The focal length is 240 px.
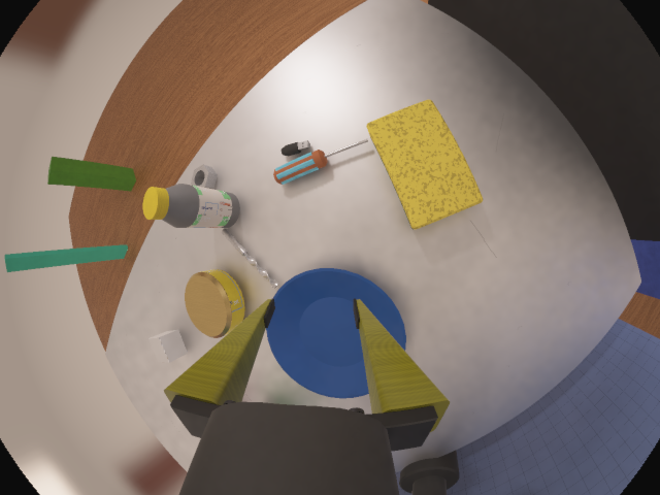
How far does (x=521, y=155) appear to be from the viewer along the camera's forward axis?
0.174 meters

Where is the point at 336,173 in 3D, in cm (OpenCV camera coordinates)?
(0.7, -7.5, 23.3)

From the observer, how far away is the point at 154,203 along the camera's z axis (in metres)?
0.167

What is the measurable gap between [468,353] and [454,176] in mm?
178

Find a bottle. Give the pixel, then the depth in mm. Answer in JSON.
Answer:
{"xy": [191, 206], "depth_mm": 196}

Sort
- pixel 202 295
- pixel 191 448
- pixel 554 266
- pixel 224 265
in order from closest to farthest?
pixel 554 266 < pixel 202 295 < pixel 224 265 < pixel 191 448

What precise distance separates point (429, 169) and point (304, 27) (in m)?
1.805

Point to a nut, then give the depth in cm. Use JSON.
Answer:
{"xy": [208, 176], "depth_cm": 26.5}

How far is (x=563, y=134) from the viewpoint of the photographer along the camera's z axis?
0.152 metres

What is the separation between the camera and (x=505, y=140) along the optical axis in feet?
0.586

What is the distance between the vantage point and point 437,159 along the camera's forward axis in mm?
176

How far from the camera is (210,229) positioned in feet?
0.939

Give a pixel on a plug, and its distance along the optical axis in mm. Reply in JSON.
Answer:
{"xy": [295, 147], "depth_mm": 233}

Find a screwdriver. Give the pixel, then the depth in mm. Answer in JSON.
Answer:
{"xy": [306, 164], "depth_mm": 221}

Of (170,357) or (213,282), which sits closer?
(213,282)

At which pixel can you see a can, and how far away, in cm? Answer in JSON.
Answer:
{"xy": [215, 302], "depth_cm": 24.8}

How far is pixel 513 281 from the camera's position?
18.7 cm

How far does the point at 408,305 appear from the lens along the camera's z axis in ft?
0.722

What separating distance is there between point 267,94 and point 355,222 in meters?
0.201

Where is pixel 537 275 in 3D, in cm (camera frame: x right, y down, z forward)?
(21.4, 2.9, 17.7)

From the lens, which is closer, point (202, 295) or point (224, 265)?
point (202, 295)

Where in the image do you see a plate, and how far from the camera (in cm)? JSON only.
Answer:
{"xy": [327, 330], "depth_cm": 24.2}

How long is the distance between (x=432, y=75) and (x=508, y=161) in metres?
0.122
